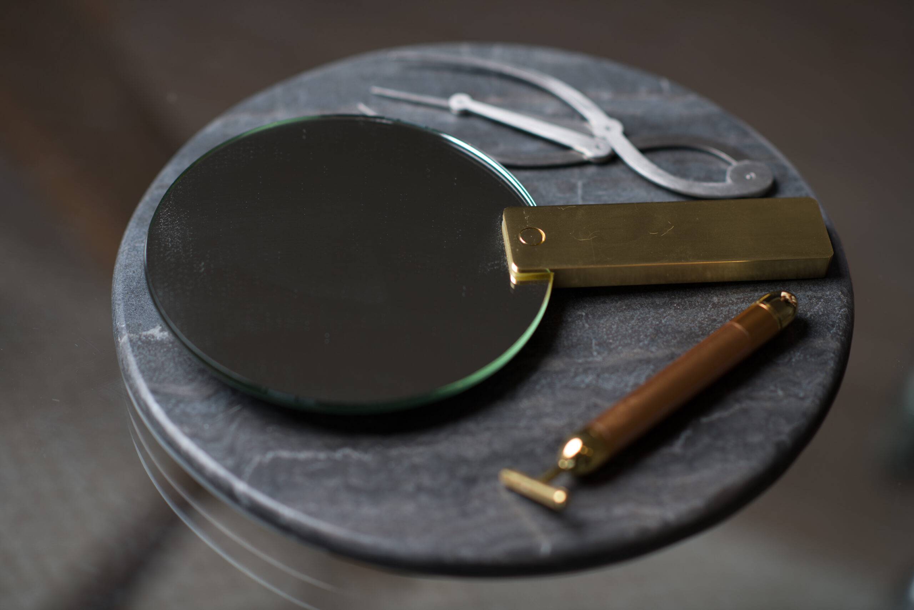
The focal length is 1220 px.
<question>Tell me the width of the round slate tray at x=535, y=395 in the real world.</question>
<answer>Just about 10.8 in.</answer>
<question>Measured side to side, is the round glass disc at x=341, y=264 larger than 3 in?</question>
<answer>yes</answer>
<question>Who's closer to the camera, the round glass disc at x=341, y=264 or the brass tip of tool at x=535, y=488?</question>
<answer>The brass tip of tool, I think.</answer>
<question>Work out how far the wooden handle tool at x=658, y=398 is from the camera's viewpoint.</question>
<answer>It's roughly 17.7 in from the lens.</answer>
